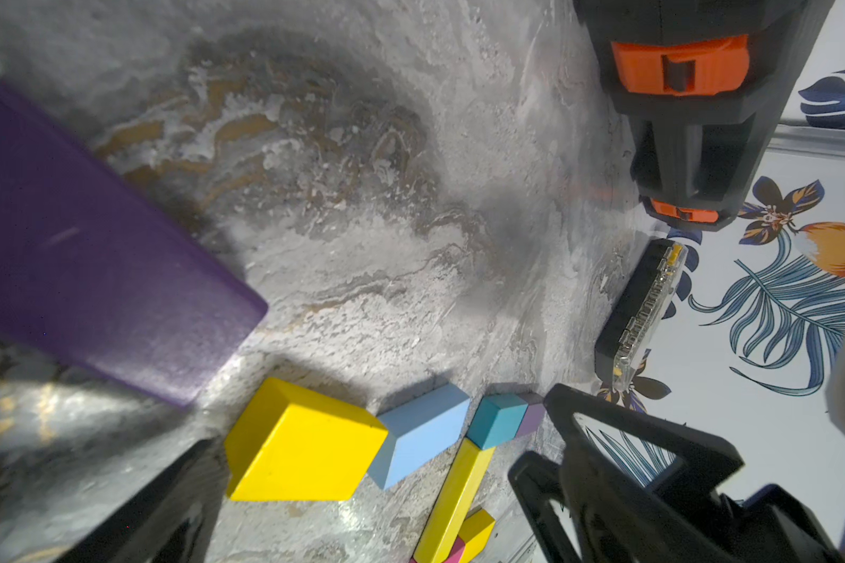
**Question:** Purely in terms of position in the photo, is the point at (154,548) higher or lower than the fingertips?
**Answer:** lower

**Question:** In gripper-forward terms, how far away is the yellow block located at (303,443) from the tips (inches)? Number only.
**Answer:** 0.6

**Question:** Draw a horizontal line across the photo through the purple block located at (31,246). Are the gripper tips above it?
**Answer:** no

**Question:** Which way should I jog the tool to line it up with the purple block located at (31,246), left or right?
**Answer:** left

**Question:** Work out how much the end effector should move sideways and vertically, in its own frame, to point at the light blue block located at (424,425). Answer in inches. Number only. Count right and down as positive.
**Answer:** +0.6, +2.2

